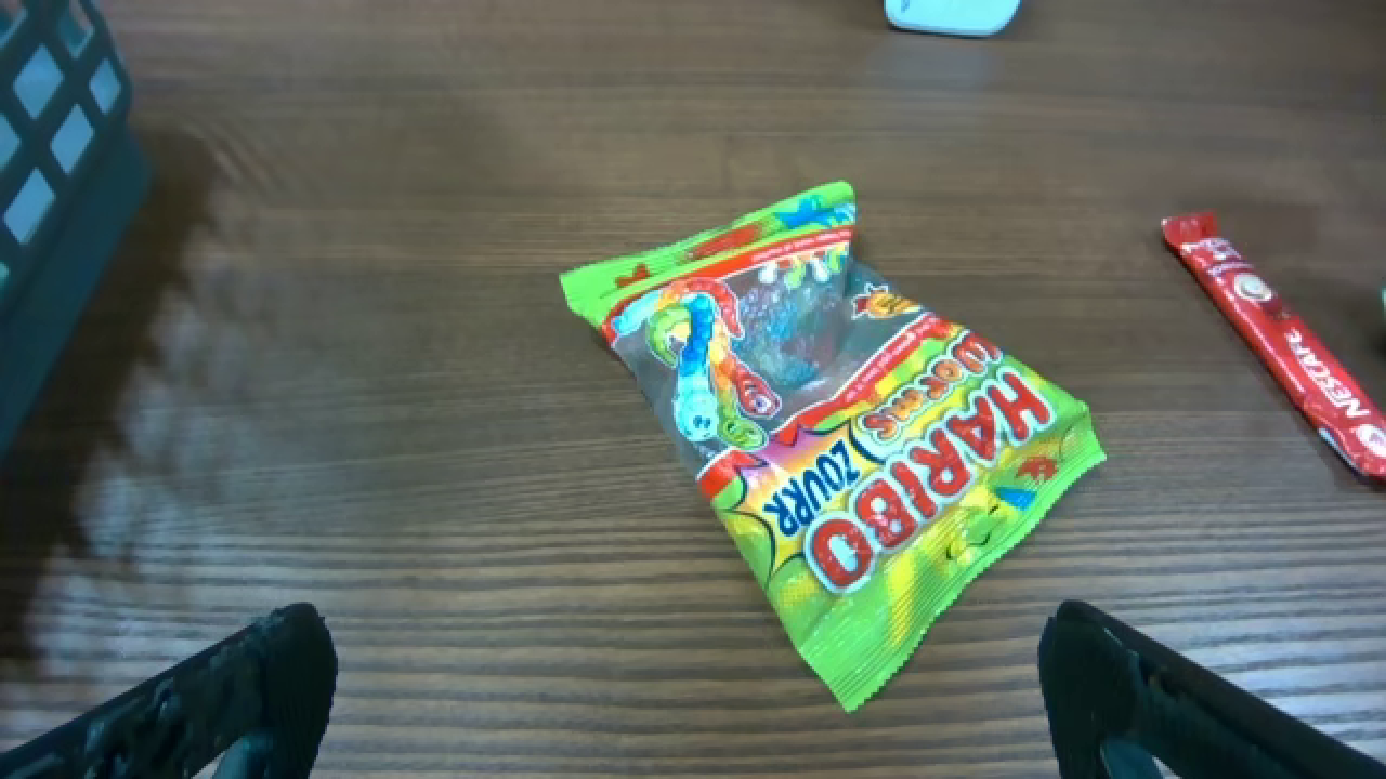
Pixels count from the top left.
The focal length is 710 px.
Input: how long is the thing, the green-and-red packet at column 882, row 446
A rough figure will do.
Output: 16 centimetres end to end.
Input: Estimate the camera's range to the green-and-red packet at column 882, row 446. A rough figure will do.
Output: Estimated at 24 centimetres.
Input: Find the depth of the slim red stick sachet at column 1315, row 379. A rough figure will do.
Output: Approximately 31 centimetres.
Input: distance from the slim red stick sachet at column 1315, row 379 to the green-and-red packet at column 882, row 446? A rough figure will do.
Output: Estimated: 22 centimetres.
